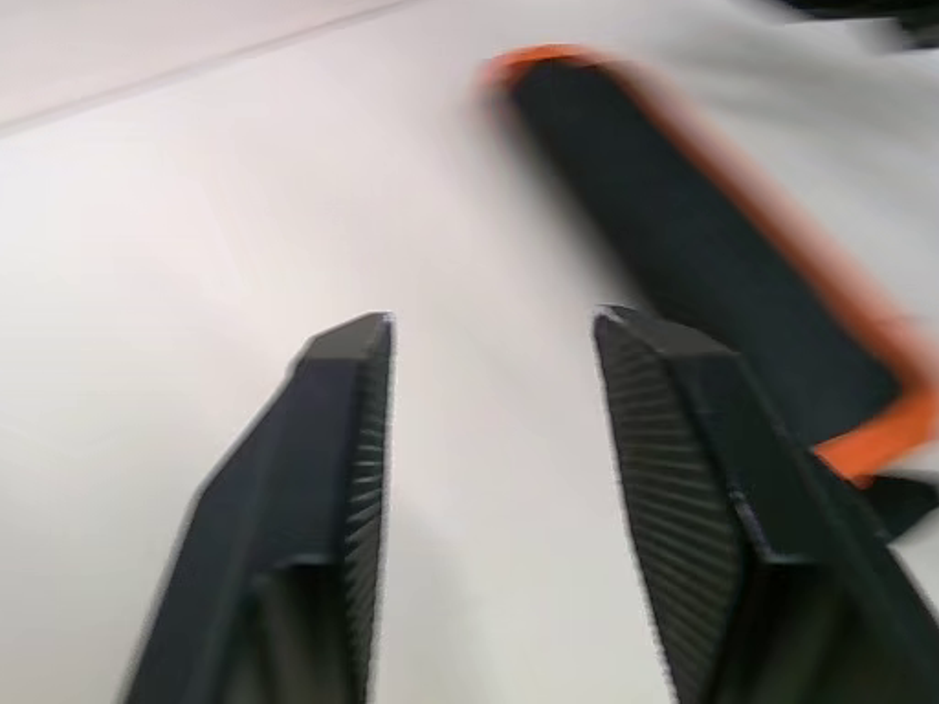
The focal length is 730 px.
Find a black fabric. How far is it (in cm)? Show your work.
Location: (708, 272)
Edges: (523, 76), (854, 426)
Size in the image = √((854 − 523)² + (426 − 76)²) = 482 px
Actual size ≈ 14.7 cm
Distance from the camera = focal length × actual size ÷ size in the image = 730 × 14.7 ÷ 482 = 22.3 cm
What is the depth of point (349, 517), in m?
0.061
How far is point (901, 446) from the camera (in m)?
0.172
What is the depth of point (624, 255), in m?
0.213
